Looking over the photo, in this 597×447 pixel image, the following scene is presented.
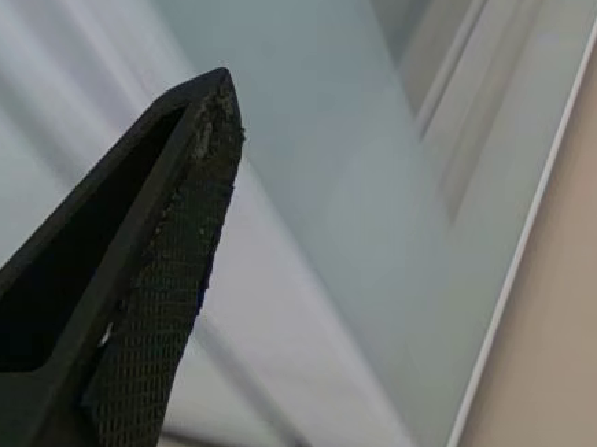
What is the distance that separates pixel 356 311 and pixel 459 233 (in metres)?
0.08

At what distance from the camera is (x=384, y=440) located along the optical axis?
273 millimetres

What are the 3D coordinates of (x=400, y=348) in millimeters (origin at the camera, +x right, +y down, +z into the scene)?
(29, 35, 258)

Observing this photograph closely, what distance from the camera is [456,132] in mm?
308

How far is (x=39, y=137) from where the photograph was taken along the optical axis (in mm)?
177

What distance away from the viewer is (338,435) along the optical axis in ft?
0.92

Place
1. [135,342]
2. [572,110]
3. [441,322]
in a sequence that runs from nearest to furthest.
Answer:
[135,342]
[441,322]
[572,110]

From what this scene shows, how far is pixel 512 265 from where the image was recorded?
1.124 ft

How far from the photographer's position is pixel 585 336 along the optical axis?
339 millimetres

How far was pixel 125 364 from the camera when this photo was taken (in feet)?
0.31

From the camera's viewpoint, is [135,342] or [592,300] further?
[592,300]

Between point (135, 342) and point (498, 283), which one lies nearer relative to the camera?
point (135, 342)

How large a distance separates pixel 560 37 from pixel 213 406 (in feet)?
0.68

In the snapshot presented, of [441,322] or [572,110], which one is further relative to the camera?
[572,110]

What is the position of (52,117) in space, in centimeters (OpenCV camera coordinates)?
(-4.2, -1.9, 16.9)

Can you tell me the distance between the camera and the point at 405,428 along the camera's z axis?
0.27 m

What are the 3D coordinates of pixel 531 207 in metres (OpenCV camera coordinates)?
(0.094, -0.006, 0.357)

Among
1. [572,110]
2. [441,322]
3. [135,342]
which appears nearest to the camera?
[135,342]

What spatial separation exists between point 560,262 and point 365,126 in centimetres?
16.8

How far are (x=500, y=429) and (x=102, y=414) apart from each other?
0.26m

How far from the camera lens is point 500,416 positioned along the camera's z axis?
0.33 meters

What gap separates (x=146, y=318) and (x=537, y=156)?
0.28 m

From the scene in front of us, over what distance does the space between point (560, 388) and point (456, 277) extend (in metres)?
0.07
